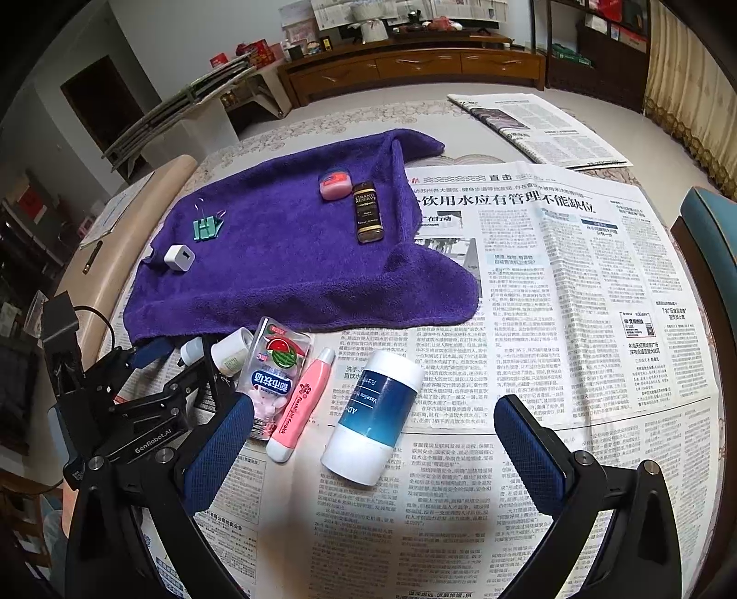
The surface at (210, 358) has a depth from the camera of 7.7 inches.
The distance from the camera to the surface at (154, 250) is 10.8 inches.
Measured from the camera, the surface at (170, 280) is 11.2 inches away.
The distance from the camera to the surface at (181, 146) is 41.4 inches.
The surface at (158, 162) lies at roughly 44.9 inches from the camera.
